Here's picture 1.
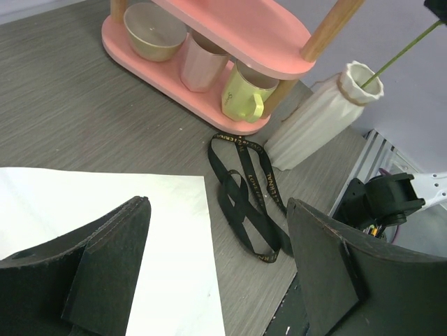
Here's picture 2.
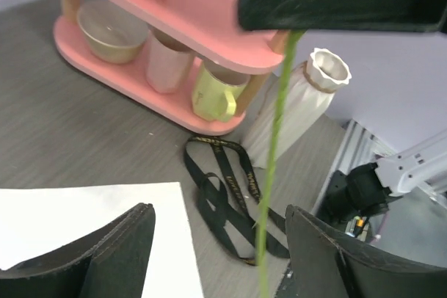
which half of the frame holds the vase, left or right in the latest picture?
Right.
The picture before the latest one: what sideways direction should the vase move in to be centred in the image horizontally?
Left.
